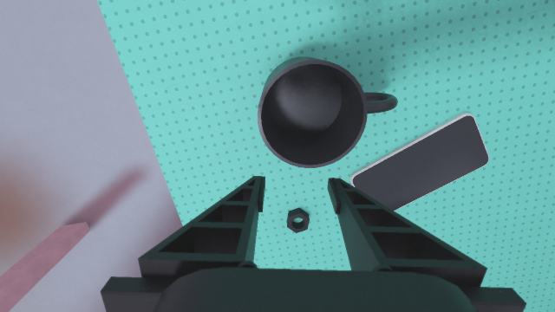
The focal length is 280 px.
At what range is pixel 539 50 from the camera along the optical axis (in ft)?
0.926

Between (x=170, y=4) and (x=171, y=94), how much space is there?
8.6cm

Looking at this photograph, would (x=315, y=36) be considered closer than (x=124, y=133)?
Yes

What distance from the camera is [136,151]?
1.295m

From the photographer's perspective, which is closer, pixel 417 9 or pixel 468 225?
pixel 417 9

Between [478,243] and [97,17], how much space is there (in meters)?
1.384

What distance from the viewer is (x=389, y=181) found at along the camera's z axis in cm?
32.6

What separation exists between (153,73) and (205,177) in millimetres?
127

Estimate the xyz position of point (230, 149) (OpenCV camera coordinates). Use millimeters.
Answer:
(-54, -7, 318)

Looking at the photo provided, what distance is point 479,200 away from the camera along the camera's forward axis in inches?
13.63

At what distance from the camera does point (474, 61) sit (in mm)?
286

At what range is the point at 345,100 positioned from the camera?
278 millimetres

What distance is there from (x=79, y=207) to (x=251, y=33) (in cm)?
154.4

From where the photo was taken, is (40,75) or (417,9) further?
(40,75)

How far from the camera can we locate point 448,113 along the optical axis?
1.002 ft

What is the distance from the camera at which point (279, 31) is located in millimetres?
273

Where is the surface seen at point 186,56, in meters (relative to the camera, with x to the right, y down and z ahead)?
(-0.092, -0.101, 0.281)

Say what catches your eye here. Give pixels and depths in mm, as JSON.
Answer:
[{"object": "nut", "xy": [299, 224], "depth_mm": 350}, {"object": "phone", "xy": [424, 163], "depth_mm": 318}, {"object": "mug", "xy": [315, 112], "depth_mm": 299}]
